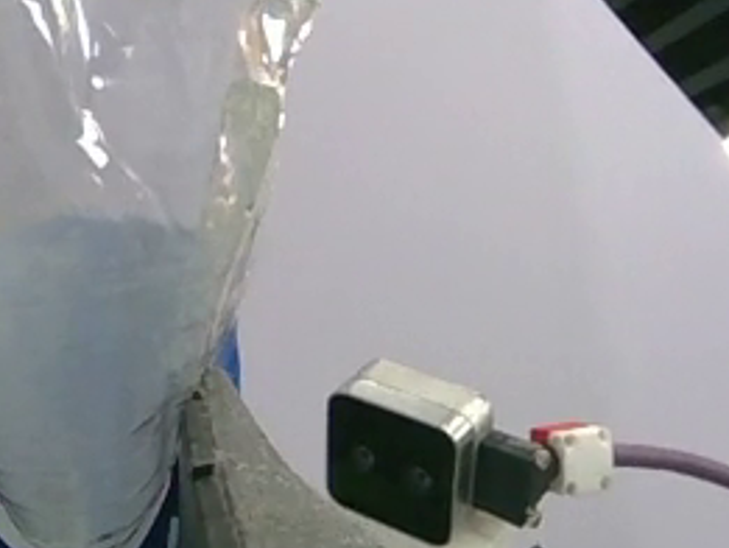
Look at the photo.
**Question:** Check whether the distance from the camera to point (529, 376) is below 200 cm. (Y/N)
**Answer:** Y

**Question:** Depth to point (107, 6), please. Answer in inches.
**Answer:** around 4.9 in

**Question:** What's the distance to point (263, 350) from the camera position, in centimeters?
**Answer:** around 93.1 cm

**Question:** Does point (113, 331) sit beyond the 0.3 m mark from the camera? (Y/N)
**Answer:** N

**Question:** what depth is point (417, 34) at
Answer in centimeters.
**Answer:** around 98.2 cm

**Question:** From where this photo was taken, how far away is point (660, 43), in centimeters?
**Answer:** around 348.5 cm

